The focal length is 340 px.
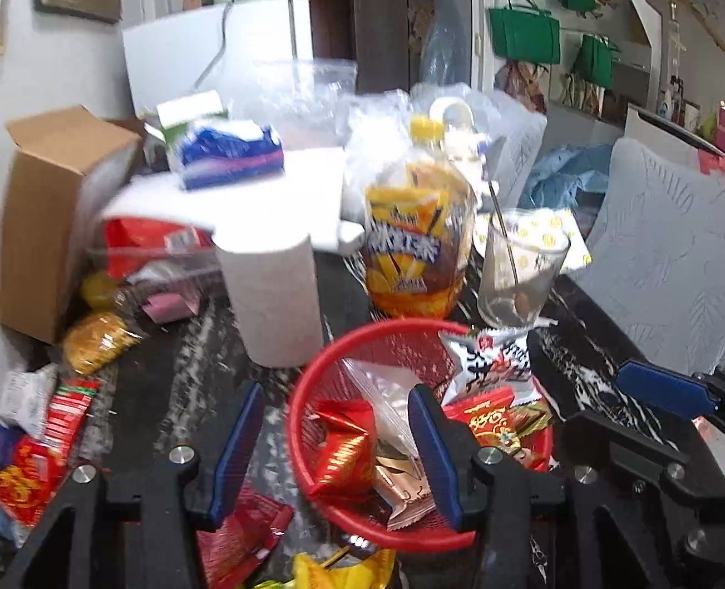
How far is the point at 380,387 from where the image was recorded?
0.226m

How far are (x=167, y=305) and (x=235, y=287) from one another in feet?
0.444

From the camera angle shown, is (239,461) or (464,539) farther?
(464,539)

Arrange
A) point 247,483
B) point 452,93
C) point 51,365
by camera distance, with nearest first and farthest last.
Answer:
point 247,483
point 51,365
point 452,93

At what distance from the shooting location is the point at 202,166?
386 millimetres

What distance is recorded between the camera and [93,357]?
27.9 cm

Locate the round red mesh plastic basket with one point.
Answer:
(334, 360)

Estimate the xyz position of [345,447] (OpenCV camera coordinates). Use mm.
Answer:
(-8, 82, 170)

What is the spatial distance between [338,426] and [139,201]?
1.161 ft

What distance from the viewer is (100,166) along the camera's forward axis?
0.883 ft

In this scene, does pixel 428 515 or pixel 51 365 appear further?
pixel 51 365

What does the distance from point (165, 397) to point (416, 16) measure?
2.534 meters

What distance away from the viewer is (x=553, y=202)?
1.402m

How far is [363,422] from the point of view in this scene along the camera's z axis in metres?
0.182

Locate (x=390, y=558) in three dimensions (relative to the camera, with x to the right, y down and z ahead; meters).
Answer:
(0.023, 0.170, 0.173)

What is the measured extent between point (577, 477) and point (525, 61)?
6.930 ft

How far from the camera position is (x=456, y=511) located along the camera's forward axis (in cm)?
6.7

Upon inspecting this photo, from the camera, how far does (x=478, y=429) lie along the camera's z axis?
0.594ft
